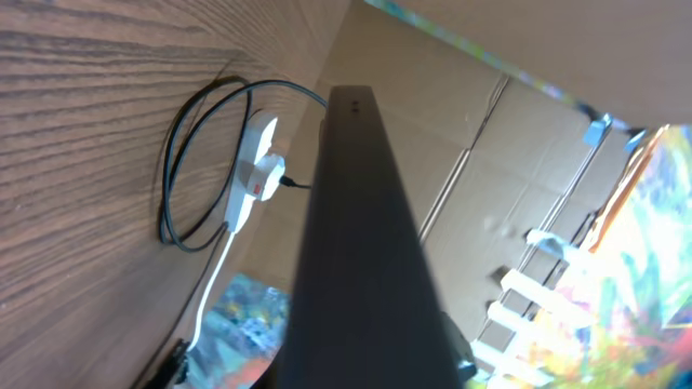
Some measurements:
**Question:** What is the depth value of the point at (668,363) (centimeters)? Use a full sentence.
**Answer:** The point at (668,363) is at a depth of 111.0 centimeters.

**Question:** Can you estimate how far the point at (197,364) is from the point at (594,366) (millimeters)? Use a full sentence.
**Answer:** The point at (197,364) lies at a distance from the point at (594,366) of about 1275 millimeters.

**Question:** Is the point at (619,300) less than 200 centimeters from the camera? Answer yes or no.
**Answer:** Yes

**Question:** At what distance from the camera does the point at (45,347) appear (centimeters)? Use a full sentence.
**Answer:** The estimated depth of the point at (45,347) from the camera is 22.0 centimeters.

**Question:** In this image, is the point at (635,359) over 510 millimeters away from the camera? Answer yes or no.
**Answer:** Yes

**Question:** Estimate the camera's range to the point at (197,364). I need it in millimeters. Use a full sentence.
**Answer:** The point at (197,364) appears at a camera distance of 1129 millimeters.

